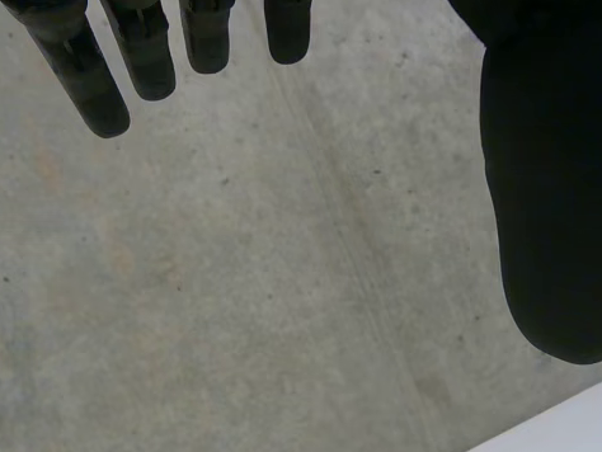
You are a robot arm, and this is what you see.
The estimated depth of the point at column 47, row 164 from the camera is 26.4 inches.
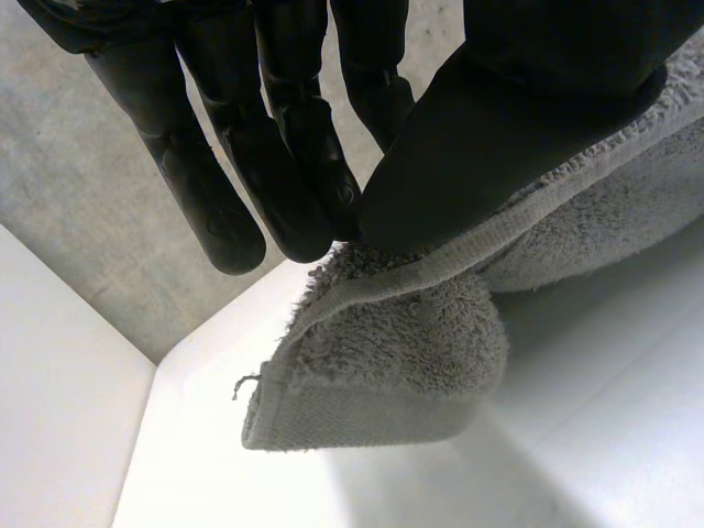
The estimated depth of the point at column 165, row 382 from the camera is 23.5 inches.
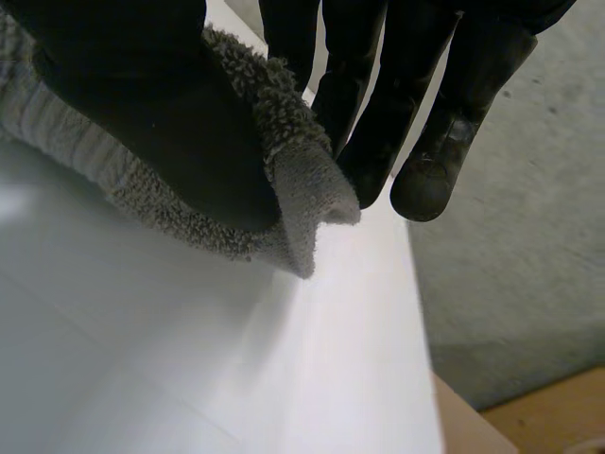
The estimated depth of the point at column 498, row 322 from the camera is 29.2 inches.
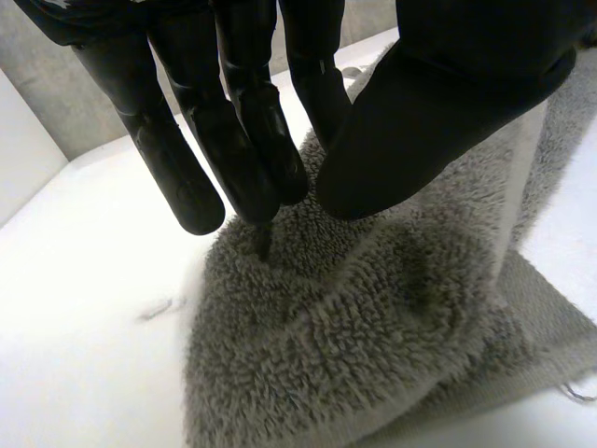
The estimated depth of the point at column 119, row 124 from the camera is 26.2 inches.
